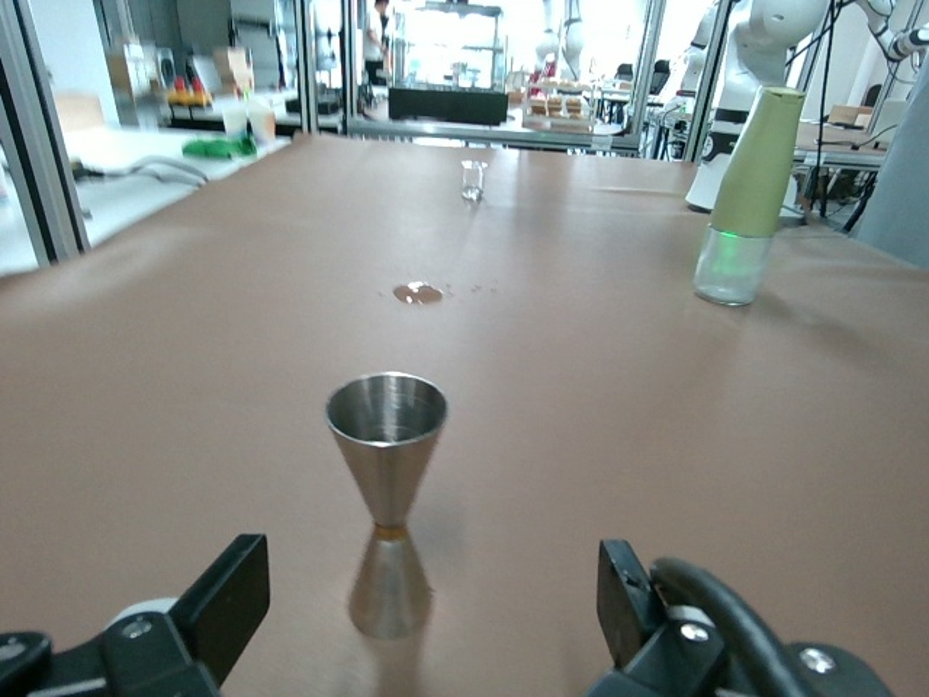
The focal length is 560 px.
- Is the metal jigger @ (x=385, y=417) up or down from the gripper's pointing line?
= up
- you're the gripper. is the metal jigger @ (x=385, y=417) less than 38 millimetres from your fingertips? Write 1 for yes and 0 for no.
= 0
